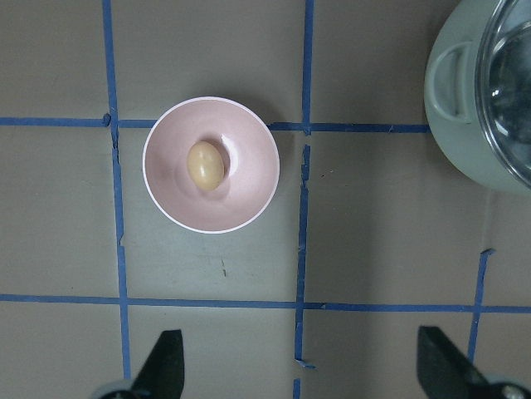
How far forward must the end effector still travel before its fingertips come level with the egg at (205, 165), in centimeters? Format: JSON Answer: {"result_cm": 29.0}
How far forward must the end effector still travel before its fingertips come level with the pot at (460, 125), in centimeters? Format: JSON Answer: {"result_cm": 22.0}
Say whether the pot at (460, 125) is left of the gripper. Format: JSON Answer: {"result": false}
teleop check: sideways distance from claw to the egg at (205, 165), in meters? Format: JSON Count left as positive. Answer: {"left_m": 0.085}
